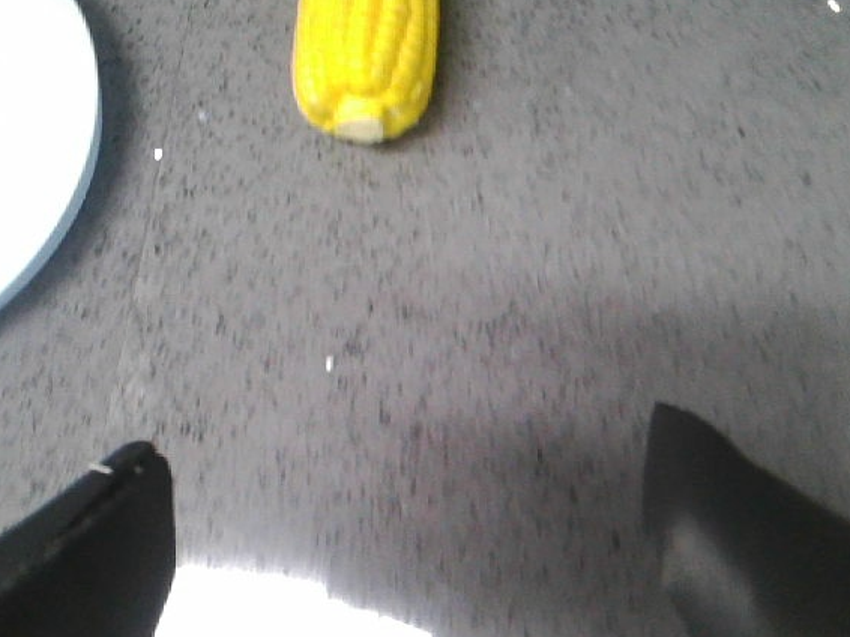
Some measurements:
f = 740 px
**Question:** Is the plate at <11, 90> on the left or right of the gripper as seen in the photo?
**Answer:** left

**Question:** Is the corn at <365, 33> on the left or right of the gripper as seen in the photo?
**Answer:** left

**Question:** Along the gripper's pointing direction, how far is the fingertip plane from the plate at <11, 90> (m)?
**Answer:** 0.208 meters

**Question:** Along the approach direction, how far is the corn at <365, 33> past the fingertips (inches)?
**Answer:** 6.3 inches

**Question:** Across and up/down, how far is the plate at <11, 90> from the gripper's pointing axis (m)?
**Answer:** 0.160 meters to the left / 0.040 meters up

